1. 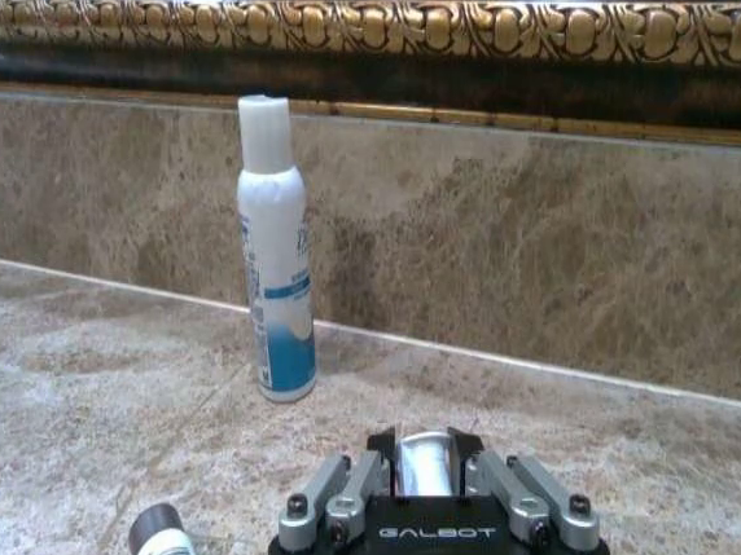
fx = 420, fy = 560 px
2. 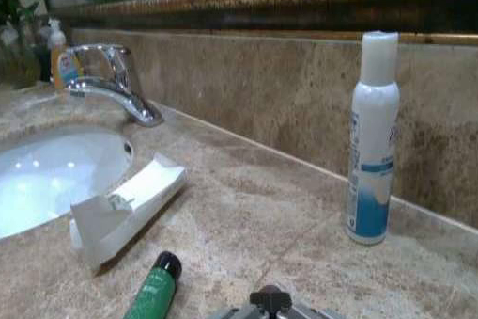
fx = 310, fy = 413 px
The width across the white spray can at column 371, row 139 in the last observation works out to 3.5 centimeters.
